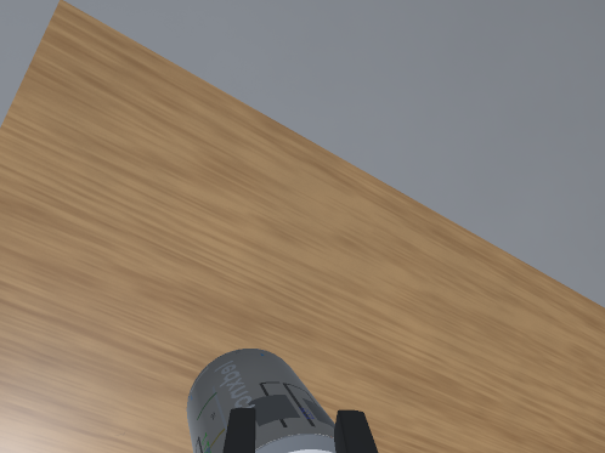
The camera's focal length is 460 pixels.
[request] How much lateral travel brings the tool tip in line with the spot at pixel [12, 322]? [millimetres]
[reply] Left by 147 millimeters
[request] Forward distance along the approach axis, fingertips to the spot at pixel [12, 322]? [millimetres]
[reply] 122 millimeters
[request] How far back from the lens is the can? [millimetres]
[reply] 185 millimeters
